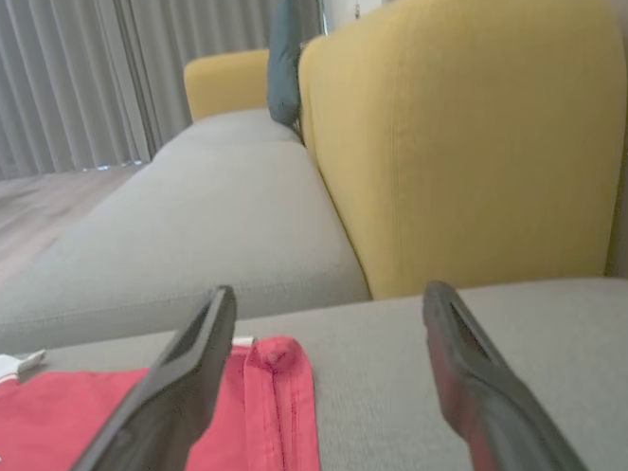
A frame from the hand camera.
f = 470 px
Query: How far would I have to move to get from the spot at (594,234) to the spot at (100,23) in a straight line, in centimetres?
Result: roughly 369 centimetres
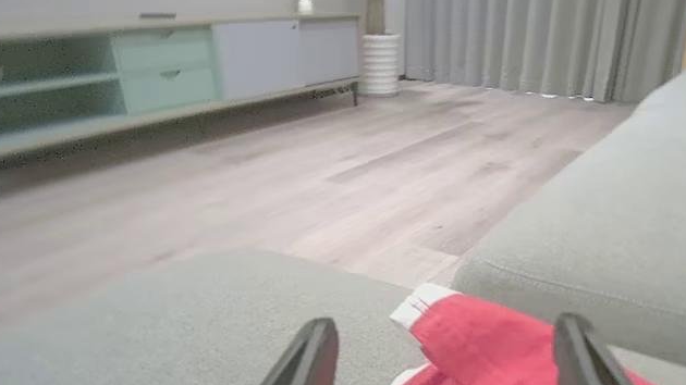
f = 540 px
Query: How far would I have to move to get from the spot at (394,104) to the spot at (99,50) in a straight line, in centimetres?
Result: roughly 163 centimetres
